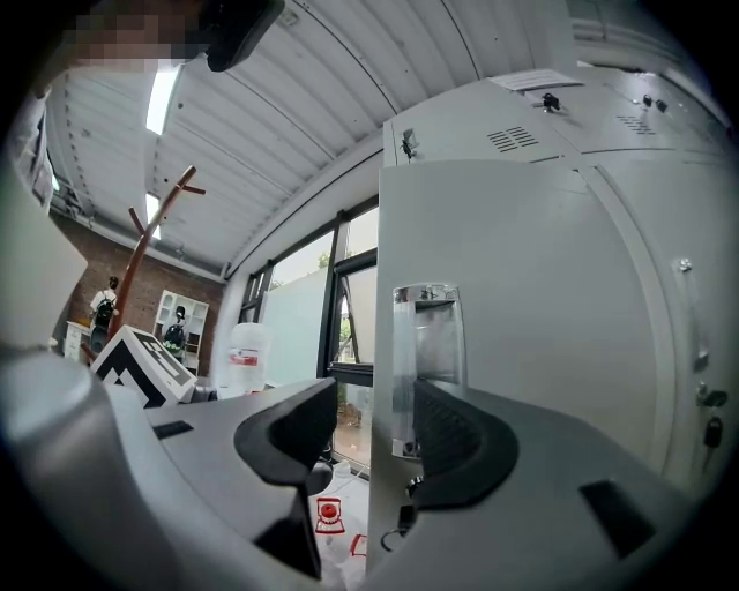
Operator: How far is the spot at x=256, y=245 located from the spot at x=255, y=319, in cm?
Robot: That's roughly 113.3cm.
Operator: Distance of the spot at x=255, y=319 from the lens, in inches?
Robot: The depth is 91.0in.
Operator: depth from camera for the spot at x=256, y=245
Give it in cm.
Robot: Somewhere near 236.4cm.
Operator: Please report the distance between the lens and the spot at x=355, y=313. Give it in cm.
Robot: Approximately 140.2cm.
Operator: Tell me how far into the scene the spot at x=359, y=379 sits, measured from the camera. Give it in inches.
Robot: The camera is 41.4in from the spot at x=359, y=379.
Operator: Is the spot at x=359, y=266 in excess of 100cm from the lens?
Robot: yes
